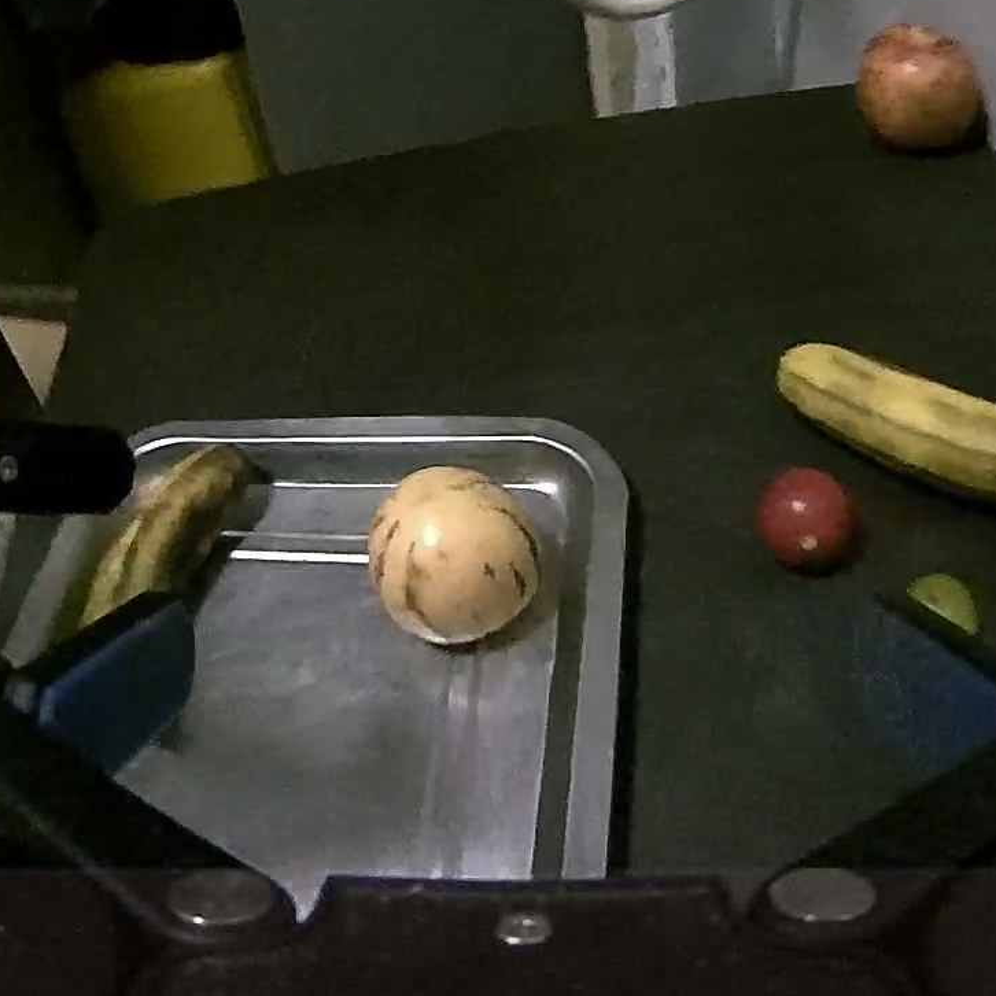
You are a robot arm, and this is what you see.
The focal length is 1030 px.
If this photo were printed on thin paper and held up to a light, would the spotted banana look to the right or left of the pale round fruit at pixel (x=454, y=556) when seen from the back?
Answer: Right.
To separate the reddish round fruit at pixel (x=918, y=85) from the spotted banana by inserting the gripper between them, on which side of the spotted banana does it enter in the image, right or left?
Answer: Right.
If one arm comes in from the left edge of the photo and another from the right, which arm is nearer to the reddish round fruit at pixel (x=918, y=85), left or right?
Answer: Right.
